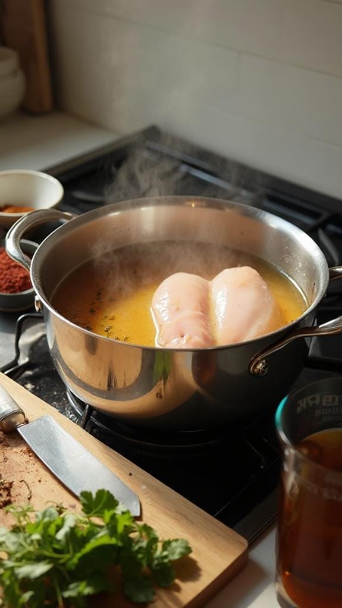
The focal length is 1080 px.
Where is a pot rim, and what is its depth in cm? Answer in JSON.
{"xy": [182, 202], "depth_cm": 102.9}
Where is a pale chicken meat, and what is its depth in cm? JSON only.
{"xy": [214, 309], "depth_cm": 95.9}
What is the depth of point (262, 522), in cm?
84.4
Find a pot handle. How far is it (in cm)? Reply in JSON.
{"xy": [25, 226], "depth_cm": 96.3}
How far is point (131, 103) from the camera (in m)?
1.39
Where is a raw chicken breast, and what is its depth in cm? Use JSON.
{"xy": [241, 306], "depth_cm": 93.5}
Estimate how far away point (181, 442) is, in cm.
90.3
